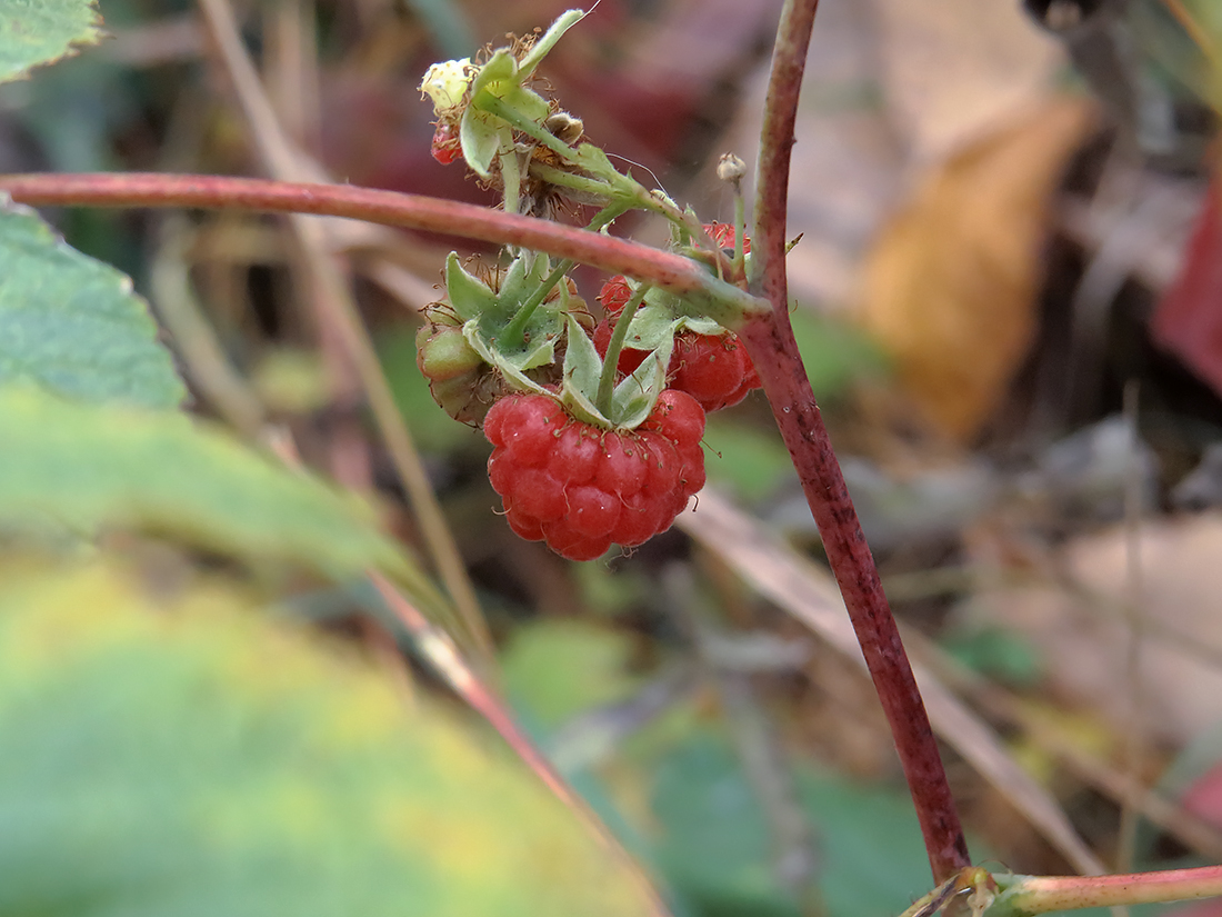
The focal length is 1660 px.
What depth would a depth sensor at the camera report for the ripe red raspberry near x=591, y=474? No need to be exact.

11 centimetres.

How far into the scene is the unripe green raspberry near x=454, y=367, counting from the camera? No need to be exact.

12 centimetres.

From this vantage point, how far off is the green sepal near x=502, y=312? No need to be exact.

12 centimetres.

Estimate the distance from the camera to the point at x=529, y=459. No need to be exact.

11 centimetres.

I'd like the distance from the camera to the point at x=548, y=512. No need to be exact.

12 centimetres.

